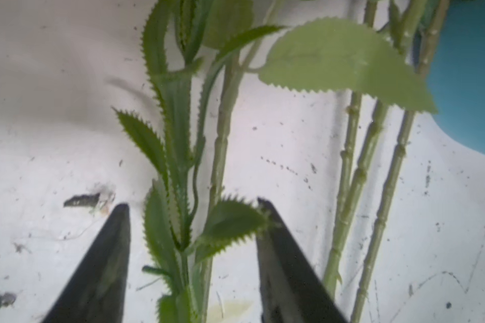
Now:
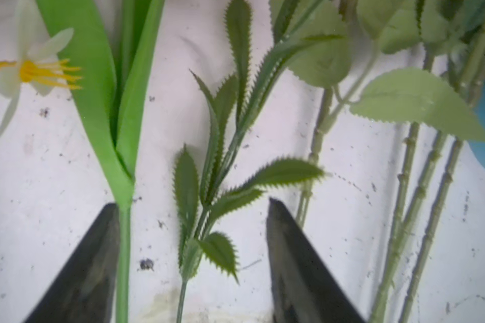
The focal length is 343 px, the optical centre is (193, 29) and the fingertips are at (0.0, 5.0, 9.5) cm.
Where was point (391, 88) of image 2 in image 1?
[312, 47]
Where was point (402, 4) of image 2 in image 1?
out of view
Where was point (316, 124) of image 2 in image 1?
[220, 101]
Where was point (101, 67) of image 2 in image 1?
out of view
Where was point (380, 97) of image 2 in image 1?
[298, 60]
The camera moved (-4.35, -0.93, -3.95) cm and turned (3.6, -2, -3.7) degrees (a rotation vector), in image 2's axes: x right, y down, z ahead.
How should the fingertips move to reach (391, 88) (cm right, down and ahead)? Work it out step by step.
In image 1: (312, 47)
Lens distortion: small
Without the rotation = (312, 47) rotated by (-3.6, 2, 3.7) degrees = (324, 77)
Parallax in x = 324 - 391 = -67 px
Pixels from centre = 324 - 193 = 131 px
Depth = (focal length × move right - pixels from centre × move ahead) / parallax = (343 × (-4.35) - 131 × (-3.95)) / (-67) = (-1492.05 - (-517.45)) / (-67) = -974.6 / (-67) = 14.5 cm
Right of the camera = (x - centre x) × depth / focal length = (391 - 193) × 14.5 / 343 = 8.4 cm
Down from the camera = (y - centre y) × depth / focal length = (88 - 29) × 14.5 / 343 = 2.5 cm
Offset = (right, down, depth) - fingertips = (8.4, 2.5, 14.5) - (0.0, 5.0, 9.5) = (8.4, -2.5, 5.0) cm
Is that point where the fingertips would close? no
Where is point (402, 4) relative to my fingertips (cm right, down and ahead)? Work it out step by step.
In image 1: out of view, so can't triangulate
Estimated depth ≈ 14.5 cm
Right of the camera = (x - centre x) × depth / focal length = (402 - 193) × 14.5 / 343 = 8.8 cm
Down from the camera = (y - centre y) × depth / focal length = (4 - 29) × 14.5 / 343 = -1.1 cm
Offset = (right, down, depth) - fingertips = (8.8, -1.1, 14.5) - (0.0, 5.0, 9.5) = (8.8, -6.1, 5.0) cm
Is that point where the fingertips would close? no
